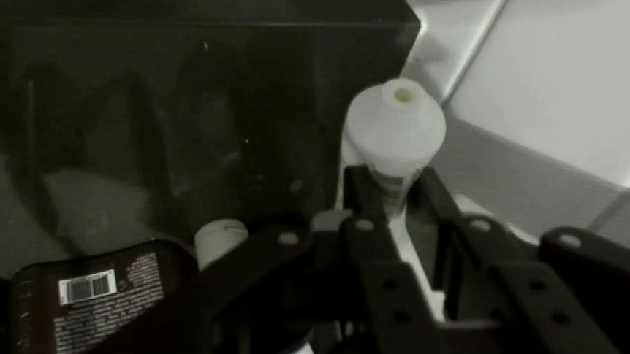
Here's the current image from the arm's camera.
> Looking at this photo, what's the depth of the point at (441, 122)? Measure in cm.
15.0 cm.
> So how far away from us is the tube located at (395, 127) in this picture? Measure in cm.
14.4 cm.
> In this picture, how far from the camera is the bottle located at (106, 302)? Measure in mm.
249 mm.
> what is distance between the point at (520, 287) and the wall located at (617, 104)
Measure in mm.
77 mm.
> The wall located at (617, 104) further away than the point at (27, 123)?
No.
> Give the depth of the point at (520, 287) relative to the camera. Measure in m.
0.099 m.
